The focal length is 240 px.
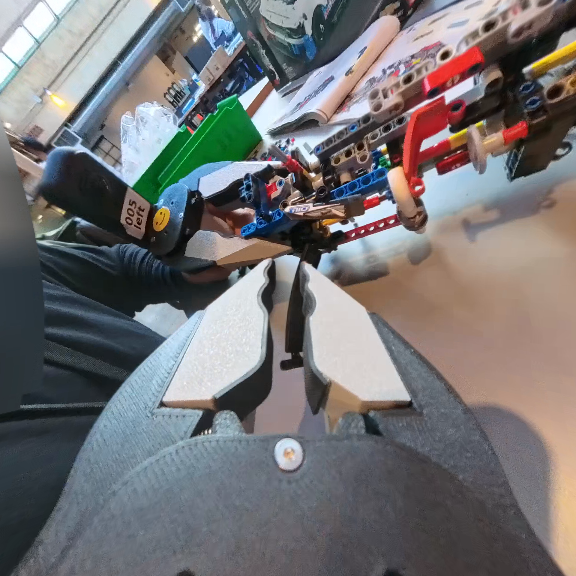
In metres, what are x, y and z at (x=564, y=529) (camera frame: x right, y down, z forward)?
(0.105, 0.092, 0.092)

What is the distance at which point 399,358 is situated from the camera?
76 mm

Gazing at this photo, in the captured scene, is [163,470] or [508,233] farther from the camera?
[508,233]

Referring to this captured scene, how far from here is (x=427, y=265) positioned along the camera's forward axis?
178mm

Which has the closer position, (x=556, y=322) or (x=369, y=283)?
(x=556, y=322)

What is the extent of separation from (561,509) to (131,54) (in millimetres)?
7568

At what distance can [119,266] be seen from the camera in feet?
1.221

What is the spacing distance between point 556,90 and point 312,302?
14.0 centimetres

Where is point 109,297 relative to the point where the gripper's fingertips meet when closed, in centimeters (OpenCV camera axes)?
(-27.0, 2.8, 21.4)

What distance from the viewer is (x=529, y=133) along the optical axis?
111 mm

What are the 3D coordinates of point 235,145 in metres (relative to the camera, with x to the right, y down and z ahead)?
(-0.127, -0.345, 0.585)

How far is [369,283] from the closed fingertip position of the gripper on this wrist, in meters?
0.084

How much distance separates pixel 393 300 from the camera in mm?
181

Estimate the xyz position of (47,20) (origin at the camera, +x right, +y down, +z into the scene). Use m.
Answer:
(-4.183, -4.648, 4.205)

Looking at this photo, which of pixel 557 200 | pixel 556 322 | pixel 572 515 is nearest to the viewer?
pixel 572 515

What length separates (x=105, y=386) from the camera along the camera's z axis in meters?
0.230

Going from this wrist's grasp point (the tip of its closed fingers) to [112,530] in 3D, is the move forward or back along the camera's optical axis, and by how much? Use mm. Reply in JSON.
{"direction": "back", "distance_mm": 113}

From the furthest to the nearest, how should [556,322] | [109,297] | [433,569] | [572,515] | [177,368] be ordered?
[109,297] > [556,322] > [572,515] > [177,368] > [433,569]

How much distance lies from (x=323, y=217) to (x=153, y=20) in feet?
24.829

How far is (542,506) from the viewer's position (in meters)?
0.097

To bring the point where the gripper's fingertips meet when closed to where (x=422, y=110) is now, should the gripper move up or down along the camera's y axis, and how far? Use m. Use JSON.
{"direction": "up", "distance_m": 0.074}

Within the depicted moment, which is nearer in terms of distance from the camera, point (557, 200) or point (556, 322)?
point (556, 322)

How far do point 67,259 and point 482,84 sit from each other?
18.01 inches

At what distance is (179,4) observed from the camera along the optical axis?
15.549ft

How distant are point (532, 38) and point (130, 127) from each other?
0.925m

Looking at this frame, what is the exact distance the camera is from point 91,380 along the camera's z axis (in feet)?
0.741

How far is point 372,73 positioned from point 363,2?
0.191m
